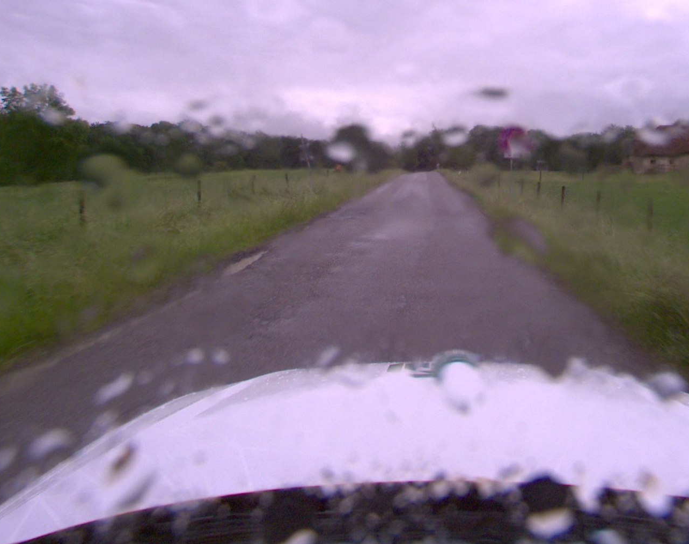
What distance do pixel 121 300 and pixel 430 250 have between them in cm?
502

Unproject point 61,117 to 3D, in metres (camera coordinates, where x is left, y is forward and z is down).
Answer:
(33.35, 65.73, -18.59)

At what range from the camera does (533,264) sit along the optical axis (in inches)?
319

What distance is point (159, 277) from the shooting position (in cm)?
745

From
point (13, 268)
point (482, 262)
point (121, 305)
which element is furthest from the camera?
point (482, 262)

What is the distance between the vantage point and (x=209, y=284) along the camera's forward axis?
7.56m

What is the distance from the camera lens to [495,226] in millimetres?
13246

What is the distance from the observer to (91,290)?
6213mm

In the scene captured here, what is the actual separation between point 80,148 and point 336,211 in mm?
59085

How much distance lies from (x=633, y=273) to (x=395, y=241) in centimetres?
580

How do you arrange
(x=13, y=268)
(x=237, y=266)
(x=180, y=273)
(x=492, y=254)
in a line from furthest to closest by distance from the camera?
1. (x=237, y=266)
2. (x=492, y=254)
3. (x=180, y=273)
4. (x=13, y=268)

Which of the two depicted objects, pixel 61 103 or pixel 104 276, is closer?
pixel 104 276

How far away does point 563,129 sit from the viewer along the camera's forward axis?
17.3m

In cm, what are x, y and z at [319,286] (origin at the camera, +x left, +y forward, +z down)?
(27, 702, 16)

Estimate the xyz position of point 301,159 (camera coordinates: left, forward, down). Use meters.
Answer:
(1.68, 21.45, -4.58)

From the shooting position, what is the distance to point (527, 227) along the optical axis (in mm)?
11514

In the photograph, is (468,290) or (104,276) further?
(468,290)

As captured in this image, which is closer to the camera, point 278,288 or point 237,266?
point 278,288

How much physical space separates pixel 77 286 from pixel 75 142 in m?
67.6

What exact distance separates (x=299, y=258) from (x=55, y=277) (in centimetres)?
374

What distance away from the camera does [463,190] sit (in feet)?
93.1

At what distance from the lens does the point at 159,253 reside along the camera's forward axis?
27.8 ft

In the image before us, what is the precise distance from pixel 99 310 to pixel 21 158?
6694 centimetres
